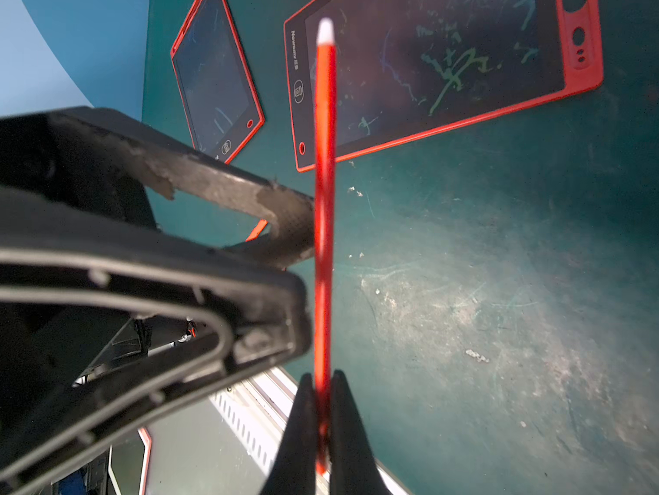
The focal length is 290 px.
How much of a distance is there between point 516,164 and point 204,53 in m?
0.394

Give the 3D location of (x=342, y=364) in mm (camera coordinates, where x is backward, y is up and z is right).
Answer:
(-275, -99, 11)

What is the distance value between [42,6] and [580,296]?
2.373 feet

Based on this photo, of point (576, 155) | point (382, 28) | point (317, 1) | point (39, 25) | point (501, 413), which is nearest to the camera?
point (576, 155)

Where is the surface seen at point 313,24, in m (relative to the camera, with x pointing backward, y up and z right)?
(-0.263, 0.195, -0.016)

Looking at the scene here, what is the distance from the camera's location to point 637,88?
150mm

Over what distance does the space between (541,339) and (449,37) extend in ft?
0.625

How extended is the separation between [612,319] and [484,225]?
0.250 feet

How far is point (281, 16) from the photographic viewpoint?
286 millimetres

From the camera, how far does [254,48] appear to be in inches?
12.34

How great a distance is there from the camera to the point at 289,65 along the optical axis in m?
0.285

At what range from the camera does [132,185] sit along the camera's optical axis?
0.093 metres

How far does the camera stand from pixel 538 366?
0.612ft

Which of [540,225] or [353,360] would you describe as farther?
[353,360]

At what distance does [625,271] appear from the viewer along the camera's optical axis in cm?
16.0

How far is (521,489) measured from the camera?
19.9 cm

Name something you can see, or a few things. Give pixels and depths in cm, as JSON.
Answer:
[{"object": "scribbled writing tablet", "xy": [486, 49], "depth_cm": 18.5}, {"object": "desk", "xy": [531, 299], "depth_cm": 18.5}]

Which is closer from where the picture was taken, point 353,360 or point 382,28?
point 382,28
